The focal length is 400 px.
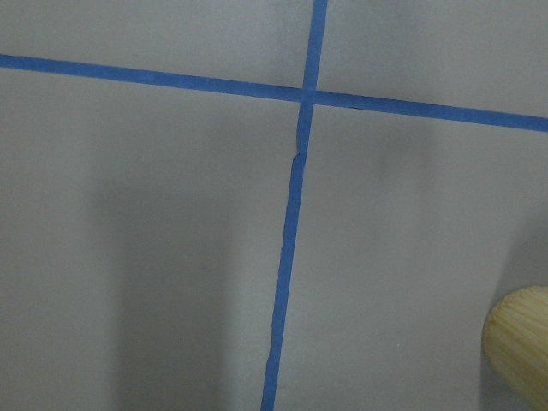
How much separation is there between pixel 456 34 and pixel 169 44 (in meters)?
0.211

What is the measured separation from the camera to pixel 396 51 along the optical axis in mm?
290

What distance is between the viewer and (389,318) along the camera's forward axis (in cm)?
30.6

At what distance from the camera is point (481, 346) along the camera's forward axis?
30.6 cm

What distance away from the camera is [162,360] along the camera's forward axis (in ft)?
1.022

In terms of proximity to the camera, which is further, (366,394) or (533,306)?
(366,394)

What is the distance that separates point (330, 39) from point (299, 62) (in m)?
0.028

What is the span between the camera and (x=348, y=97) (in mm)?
293

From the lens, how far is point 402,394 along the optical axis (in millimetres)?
310

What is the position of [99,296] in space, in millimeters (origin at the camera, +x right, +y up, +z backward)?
(-137, -72, -308)

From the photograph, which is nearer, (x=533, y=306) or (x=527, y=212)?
(x=533, y=306)

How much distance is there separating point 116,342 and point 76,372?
0.042 m

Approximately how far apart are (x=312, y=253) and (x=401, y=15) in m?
0.186

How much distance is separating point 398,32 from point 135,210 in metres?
0.236

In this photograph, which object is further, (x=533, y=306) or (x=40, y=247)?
(x=40, y=247)

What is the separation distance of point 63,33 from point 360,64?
222mm

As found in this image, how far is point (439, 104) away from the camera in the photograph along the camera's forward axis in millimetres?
292

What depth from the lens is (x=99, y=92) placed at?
0.296m

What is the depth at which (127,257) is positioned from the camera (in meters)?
0.306

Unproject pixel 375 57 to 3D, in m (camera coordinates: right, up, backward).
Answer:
(0.074, 0.108, -0.291)

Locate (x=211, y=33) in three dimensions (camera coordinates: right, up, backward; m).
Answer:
(-0.047, 0.126, -0.292)
